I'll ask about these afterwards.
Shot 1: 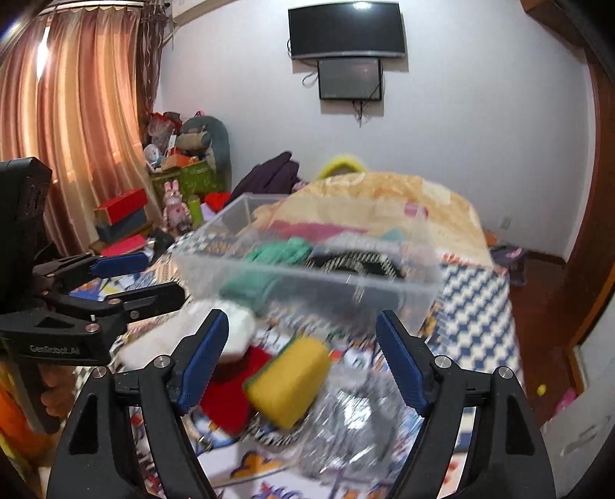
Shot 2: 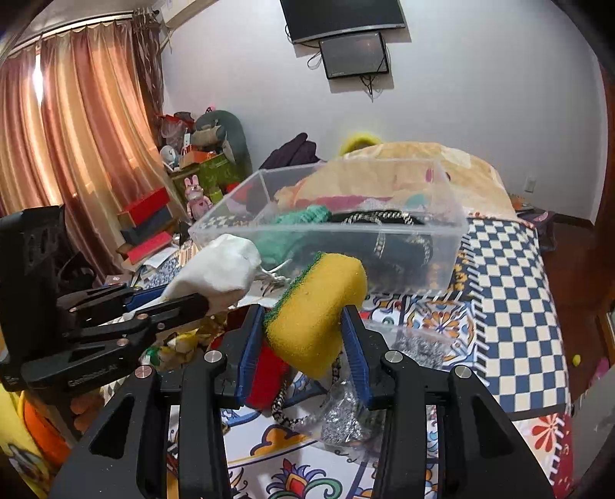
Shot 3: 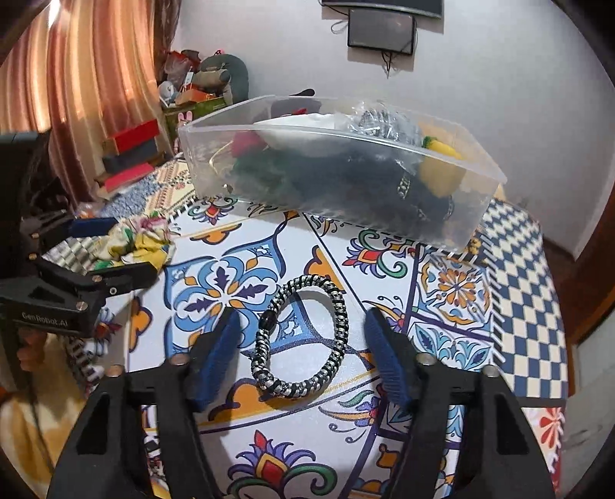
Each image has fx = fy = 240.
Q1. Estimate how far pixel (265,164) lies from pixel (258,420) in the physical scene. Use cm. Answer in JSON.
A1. {"result_cm": 16.6}

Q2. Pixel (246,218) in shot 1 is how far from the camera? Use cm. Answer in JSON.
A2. {"result_cm": 35.2}

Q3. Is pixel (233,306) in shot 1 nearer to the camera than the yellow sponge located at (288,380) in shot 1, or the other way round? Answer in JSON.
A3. {"result": "yellow sponge located at (288,380) in shot 1"}

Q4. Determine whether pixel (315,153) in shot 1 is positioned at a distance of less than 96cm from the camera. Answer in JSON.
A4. {"result": false}

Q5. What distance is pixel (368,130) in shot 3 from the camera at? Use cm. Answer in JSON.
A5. {"result_cm": 14.3}

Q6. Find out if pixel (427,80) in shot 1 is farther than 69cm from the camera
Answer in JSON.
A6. {"result": true}

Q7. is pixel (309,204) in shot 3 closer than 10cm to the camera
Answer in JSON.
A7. {"result": false}

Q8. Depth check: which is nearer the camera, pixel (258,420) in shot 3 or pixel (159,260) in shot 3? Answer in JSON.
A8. {"result": "pixel (258,420) in shot 3"}

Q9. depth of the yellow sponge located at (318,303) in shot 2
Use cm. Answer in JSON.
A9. {"result_cm": 11.1}

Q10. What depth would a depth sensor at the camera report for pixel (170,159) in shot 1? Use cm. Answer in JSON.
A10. {"result_cm": 135.2}

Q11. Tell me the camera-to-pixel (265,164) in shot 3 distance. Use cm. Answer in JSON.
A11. {"result_cm": 17.1}

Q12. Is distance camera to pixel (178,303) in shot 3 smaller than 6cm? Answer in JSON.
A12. {"result": false}

